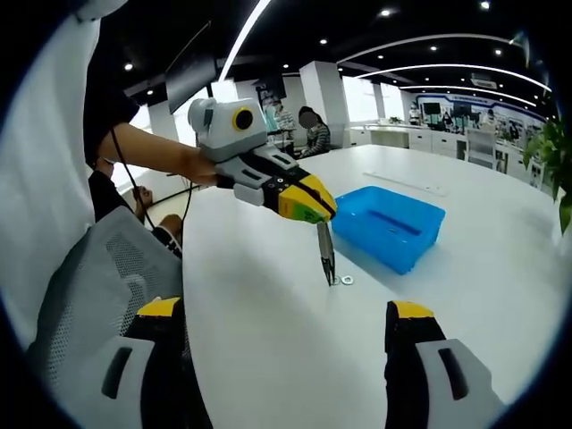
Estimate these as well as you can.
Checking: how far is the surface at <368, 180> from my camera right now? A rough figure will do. Roughly 517 millimeters
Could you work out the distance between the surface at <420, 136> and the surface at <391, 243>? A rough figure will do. Roughly 2709 millimeters
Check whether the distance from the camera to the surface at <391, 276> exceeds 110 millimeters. Yes
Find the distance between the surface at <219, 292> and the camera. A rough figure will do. Roughly 234 millimeters
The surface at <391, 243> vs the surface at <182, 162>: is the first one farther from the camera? No
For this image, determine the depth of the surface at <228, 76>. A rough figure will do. Roughly 3491 millimeters
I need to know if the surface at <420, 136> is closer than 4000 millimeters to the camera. Yes
